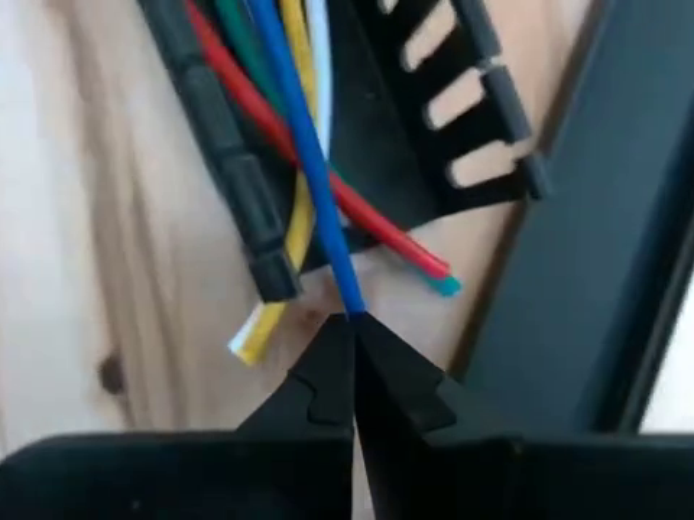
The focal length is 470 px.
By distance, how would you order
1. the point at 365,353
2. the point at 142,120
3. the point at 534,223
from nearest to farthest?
the point at 365,353, the point at 142,120, the point at 534,223

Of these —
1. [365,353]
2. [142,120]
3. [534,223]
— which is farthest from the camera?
[534,223]

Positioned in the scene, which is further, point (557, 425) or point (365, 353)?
point (557, 425)

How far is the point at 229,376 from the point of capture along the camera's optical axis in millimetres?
109

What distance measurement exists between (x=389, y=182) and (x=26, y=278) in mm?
88

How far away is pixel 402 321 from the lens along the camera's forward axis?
0.393 ft

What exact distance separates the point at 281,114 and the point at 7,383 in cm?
8.5

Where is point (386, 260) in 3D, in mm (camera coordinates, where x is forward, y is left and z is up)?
(120, -10, 0)

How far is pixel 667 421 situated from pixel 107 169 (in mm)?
160

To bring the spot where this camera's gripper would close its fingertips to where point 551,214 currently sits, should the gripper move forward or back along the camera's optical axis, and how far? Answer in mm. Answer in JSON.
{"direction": "forward", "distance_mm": 21}

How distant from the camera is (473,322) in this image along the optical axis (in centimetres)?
12.4

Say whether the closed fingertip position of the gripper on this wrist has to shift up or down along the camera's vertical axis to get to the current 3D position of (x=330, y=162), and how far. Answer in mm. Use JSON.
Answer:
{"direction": "up", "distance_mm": 42}

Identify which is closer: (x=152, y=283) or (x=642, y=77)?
(x=152, y=283)

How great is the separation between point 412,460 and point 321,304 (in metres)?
0.052

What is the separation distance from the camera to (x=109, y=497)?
0.118 ft

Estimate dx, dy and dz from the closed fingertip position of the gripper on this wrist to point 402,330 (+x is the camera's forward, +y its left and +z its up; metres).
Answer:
(0.010, -0.011, 0.001)

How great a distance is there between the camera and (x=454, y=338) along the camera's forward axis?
0.123 meters

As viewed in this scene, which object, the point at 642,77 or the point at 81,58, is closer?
the point at 81,58

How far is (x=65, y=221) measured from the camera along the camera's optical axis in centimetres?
10.3

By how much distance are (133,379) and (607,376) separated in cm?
12.2

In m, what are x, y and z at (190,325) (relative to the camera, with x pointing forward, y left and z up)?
(0.108, 0.037, -0.015)

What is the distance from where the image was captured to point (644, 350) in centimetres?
13.4

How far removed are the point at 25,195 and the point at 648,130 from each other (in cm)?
16.4

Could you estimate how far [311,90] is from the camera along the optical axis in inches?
4.25

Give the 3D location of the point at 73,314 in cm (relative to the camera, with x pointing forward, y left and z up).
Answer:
(10.2, 6.2, -1.2)

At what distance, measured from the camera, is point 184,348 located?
107 millimetres

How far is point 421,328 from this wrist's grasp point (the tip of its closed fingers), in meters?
0.019
